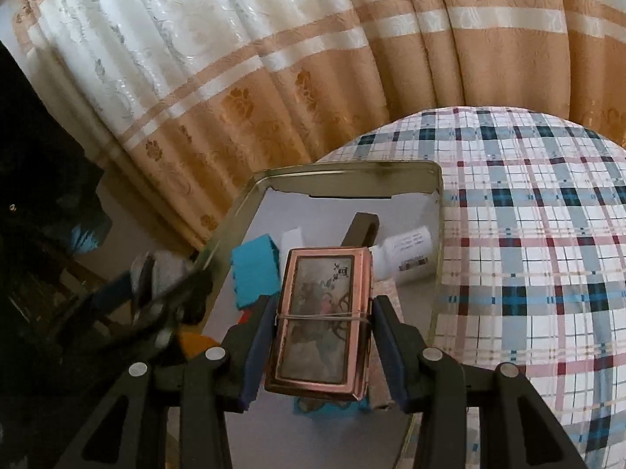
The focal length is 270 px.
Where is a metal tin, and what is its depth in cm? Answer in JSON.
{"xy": [353, 170], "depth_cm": 25.2}
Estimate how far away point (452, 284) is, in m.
0.189
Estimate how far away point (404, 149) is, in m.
0.305
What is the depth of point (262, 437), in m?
0.149
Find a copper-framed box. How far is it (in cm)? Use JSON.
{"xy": [320, 320], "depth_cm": 11.1}
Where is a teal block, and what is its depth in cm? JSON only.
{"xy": [255, 270], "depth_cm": 21.3}
